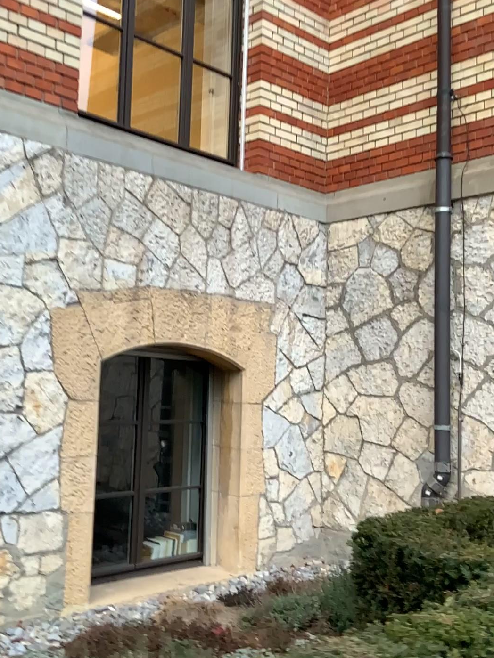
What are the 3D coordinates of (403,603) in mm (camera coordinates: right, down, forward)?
(638, 1120, 3096)

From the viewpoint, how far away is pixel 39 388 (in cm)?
448

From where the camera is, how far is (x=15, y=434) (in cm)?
434

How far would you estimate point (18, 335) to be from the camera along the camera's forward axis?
437 centimetres

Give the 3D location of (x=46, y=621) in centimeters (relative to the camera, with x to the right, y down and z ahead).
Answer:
(-116, 169, 432)

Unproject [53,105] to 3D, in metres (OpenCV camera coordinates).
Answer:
(-1.22, -1.42, 4.69)

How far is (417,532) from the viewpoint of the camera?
3.13 metres

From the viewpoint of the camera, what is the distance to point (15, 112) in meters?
4.45

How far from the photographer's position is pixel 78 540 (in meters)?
4.61

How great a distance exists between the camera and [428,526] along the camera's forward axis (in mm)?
3313

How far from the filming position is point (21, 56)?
456 cm

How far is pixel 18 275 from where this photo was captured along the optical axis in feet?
14.4
